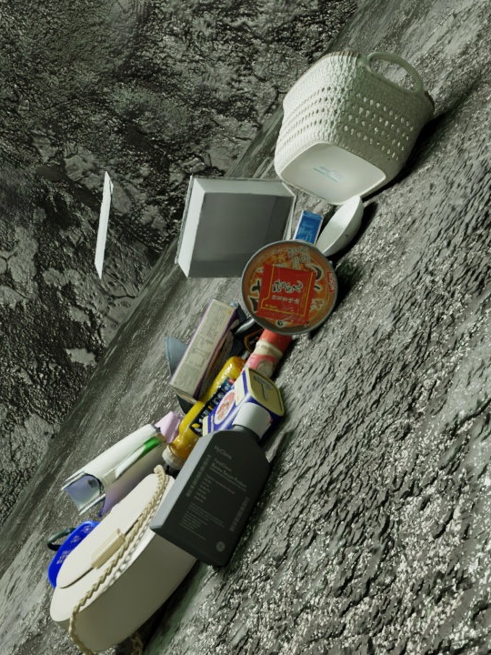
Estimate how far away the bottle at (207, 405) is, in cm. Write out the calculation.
Edges: (237, 356), (168, 468)
Real size ≈ 18.8 cm
Size in pixels = √((237 - 168)² + (468 - 356)²) = 132 px
Focal length ≈ 830 px
Distance = focal length × real size / size in pixels = 830 × 18.8 / 132 = 118.2 cm
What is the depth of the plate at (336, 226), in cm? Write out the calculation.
Edges: (362, 200), (323, 254)
Real size ≈ 9.6 cm
Size in pixels = √((362 - 323)² + (254 - 200)²) = 67 px
Distance = focal length × real size / size in pixels = 830 × 9.6 / 67 = 118.9 cm
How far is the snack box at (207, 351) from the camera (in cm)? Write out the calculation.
Edges: (232, 304), (181, 399)
Real size ≈ 16.1 cm
Size in pixels = √((232 - 181)² + (399 - 304)²) = 108 px
Distance = focal length × real size / size in pixels = 830 × 16.1 / 108 = 123.7 cm
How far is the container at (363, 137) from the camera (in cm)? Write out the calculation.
Edges: (282, 115), (432, 115)
Real size ≈ 21.7 cm
Size in pixels = 432 - 282 = 150 px
Distance = focal length × real size / size in pixels = 830 × 21.7 / 150 = 120.1 cm
